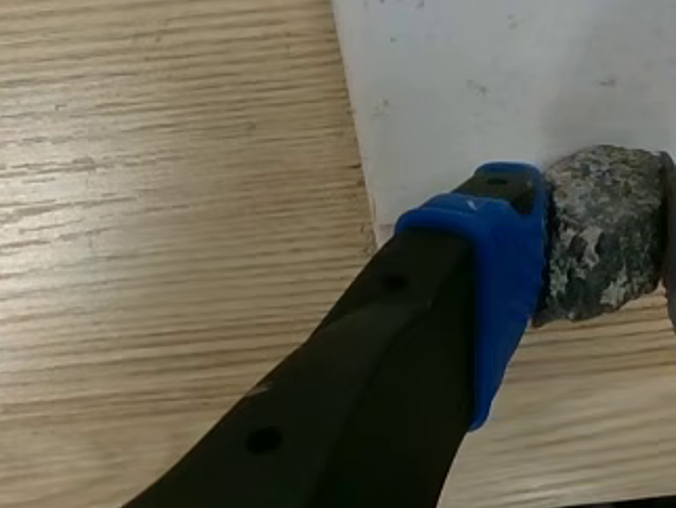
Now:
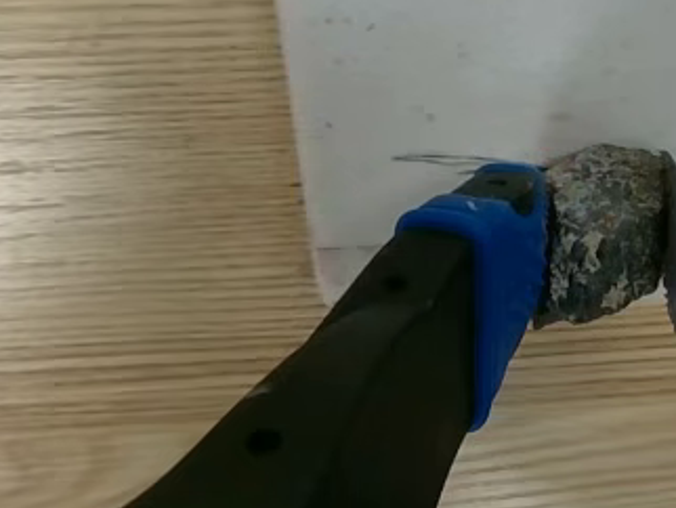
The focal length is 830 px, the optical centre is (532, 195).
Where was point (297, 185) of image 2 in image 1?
[355, 167]
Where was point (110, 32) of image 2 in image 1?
[170, 26]
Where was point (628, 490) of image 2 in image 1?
out of view
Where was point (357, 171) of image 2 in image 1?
[416, 146]
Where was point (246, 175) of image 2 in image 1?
[306, 159]
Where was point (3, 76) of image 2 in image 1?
[72, 76]
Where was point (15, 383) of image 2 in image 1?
[97, 374]
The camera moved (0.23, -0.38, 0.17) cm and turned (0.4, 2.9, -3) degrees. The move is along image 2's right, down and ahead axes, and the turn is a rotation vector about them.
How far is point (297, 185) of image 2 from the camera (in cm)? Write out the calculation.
Match in image 1: (355, 167)
Lens distortion: small
Without the rotation = (355, 167) rotated by (-0.4, -2.9, 3) degrees = (312, 162)
Parallax in y = 162 - 185 = -23 px
Pixels from centre = 162 - 195 = -33 px
Depth = (focal length * move down - pixels from centre * move ahead) / parallax = (830 * (-0.38) - (-33) * 0.17) / (-23) = (-315.4 - (-5.61)) / (-23) = -309.79 / (-23) = 13.5 cm
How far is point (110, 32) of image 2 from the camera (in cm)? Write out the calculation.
Match in image 1: (170, 26)
Lens distortion: small
Without the rotation = (170, 26) rotated by (-0.4, -2.9, 3) degrees = (129, 8)
Parallax in y = 8 - 32 = -24 px
Pixels from centre = 8 - 195 = -187 px
Depth = (focal length * move down - pixels from centre * move ahead) / parallax = (830 * (-0.38) - (-187) * 0.17) / (-24) = (-315.4 - (-31.79)) / (-24) = -283.61 / (-24) = 11.8 cm
